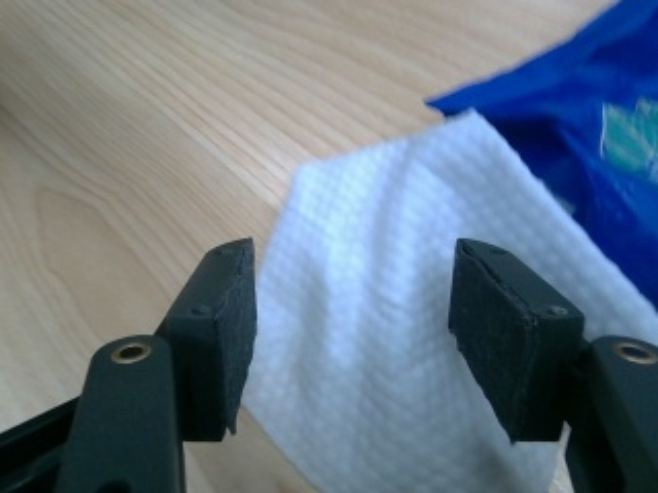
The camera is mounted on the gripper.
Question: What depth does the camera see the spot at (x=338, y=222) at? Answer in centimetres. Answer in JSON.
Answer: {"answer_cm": 13.0}

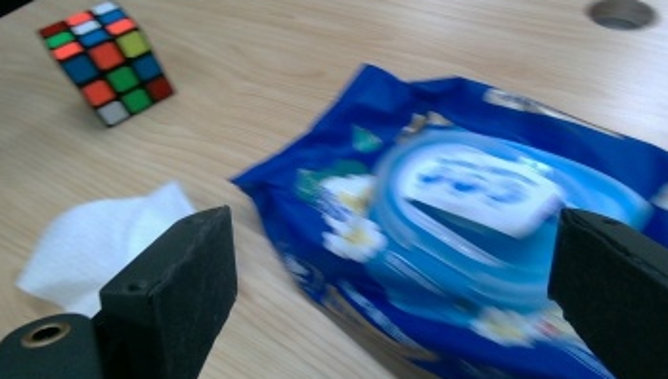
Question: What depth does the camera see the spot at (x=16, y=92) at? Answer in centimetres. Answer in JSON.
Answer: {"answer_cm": 36.6}

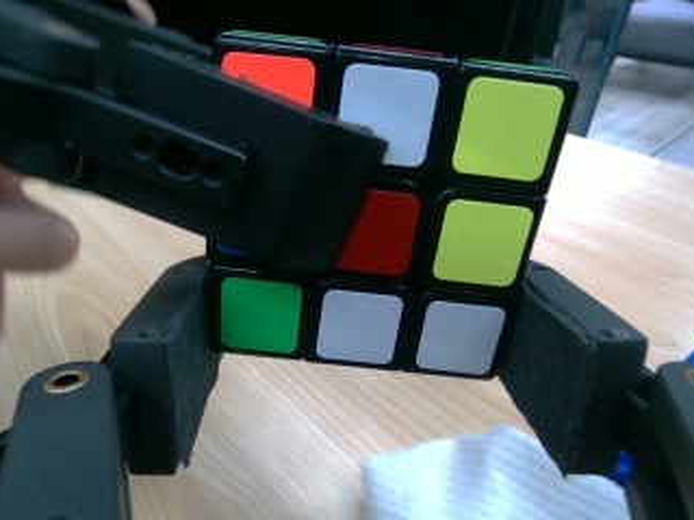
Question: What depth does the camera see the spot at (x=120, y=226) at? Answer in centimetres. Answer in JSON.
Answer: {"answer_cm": 32.3}

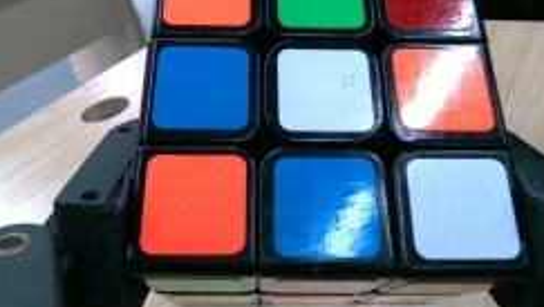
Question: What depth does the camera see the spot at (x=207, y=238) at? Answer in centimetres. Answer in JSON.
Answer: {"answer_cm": 7.4}

